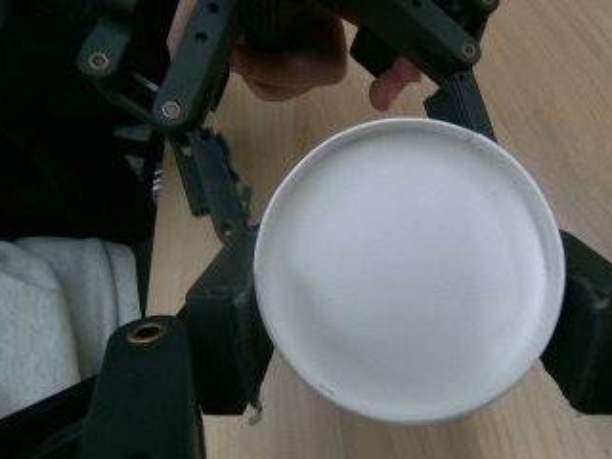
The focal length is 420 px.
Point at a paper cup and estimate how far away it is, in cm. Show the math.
Pixel: (412, 262)
Edges: (301, 163), (518, 379)
Span in the image = sqrt((518 - 301)^2 + (379 - 163)^2) = 306 px
Actual span: about 5.6 cm
Depth = focal length * actual span / span in the image = 420 * 5.6 / 306 = 7.7 cm
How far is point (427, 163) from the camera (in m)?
0.080
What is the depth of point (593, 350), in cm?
7.2
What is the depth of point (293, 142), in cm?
30.5
